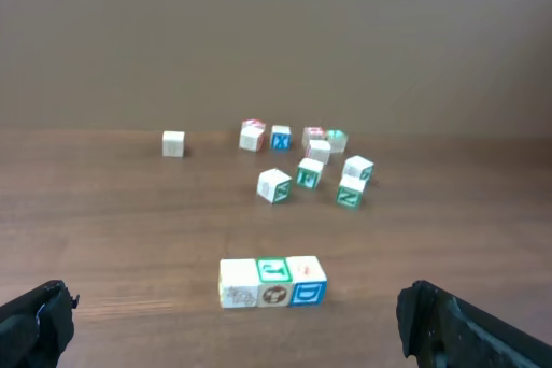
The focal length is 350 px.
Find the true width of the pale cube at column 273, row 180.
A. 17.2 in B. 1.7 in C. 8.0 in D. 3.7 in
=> B. 1.7 in
